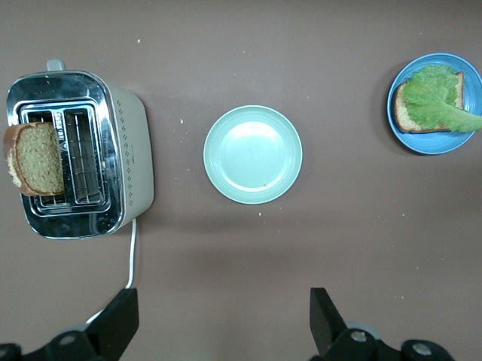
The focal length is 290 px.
What distance lies between the toaster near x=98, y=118 and the tips of the gripper?
Close to 0.358 metres.
the move, not forward, that aims the claw at the coarse brown bread slice near x=31, y=144?
0.281 metres to the left and 0.095 metres up should do it.
0.1 metres forward along the gripper axis — would that still leave it short of the coarse brown bread slice near x=31, y=144? (yes/no)
Yes.
